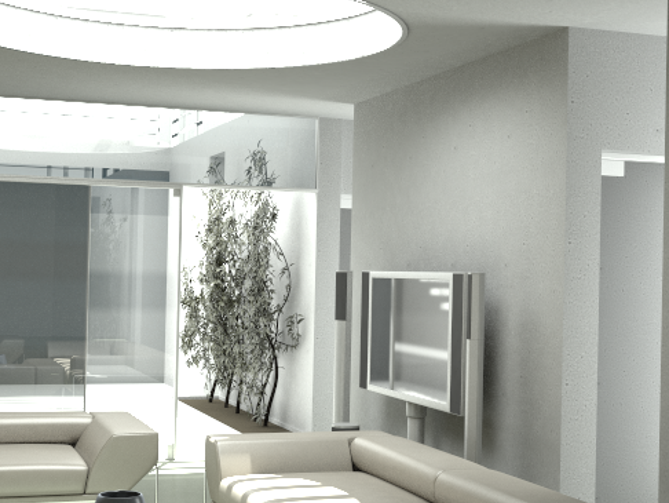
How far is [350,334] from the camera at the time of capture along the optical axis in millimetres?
8386

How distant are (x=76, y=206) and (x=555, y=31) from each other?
433 cm

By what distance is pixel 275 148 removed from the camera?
9.70 meters

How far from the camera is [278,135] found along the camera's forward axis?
970 cm

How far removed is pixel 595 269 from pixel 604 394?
2.26 feet

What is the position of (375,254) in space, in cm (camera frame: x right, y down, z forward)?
(28, 2, 853)

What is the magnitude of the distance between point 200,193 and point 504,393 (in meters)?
7.79

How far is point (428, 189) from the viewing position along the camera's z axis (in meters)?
7.66

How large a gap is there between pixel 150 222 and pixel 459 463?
436 centimetres

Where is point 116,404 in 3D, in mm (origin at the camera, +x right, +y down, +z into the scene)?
(-1645, 1152, 9229)

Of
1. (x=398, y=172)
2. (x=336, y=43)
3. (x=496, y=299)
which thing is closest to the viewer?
(x=496, y=299)

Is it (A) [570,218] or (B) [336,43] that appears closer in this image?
(A) [570,218]

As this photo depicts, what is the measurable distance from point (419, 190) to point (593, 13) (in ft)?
7.55

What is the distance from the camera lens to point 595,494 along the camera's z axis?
6.26m

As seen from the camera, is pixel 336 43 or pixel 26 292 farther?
pixel 26 292

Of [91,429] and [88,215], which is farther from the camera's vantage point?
[88,215]

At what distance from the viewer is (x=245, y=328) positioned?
33.8 ft

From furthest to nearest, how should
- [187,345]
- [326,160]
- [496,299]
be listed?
1. [187,345]
2. [326,160]
3. [496,299]

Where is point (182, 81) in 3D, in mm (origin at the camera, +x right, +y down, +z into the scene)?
(-1014, -1129, 8157)

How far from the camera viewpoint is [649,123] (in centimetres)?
619

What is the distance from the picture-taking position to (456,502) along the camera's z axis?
522cm

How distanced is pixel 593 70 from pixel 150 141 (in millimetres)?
4254

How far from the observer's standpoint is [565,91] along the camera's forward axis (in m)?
6.07
